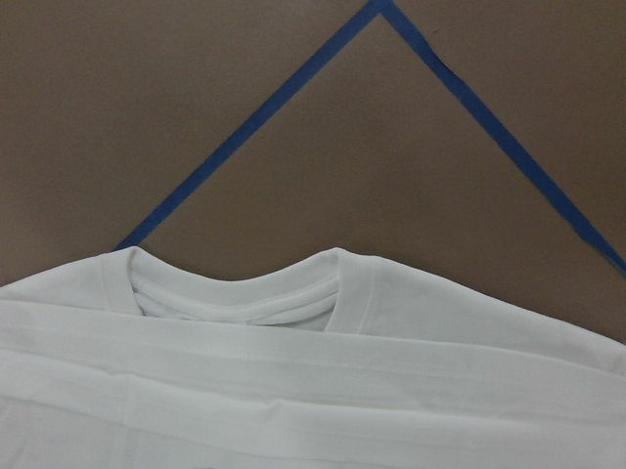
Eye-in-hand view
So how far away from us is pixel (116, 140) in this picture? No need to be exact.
Seen from the camera, pixel (116, 140) lies at a depth of 0.31 m.
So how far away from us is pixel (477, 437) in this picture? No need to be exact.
Seen from the camera, pixel (477, 437) lies at a depth of 0.29 m.
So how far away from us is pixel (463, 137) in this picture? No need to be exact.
Seen from the camera, pixel (463, 137) lies at a depth of 0.28 m.
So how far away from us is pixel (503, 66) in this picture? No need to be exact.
Seen from the camera, pixel (503, 66) lies at a depth of 0.27 m.
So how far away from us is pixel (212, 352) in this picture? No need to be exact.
Seen from the camera, pixel (212, 352) lies at a depth of 0.31 m.
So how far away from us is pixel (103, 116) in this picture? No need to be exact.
Seen from the camera, pixel (103, 116) lies at a depth of 0.32 m.
